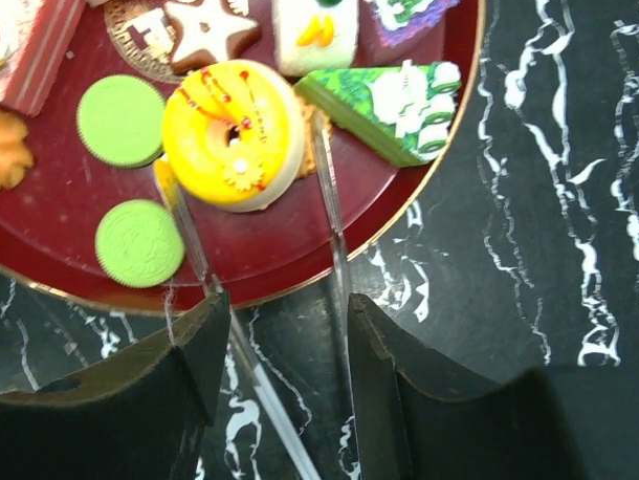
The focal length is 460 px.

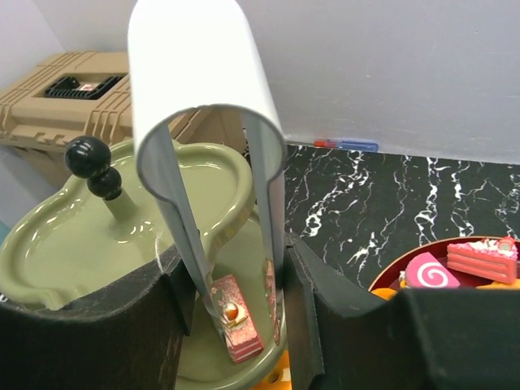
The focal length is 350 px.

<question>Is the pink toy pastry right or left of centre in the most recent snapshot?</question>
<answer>Right</answer>
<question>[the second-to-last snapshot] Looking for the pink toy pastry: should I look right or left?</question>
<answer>Left</answer>
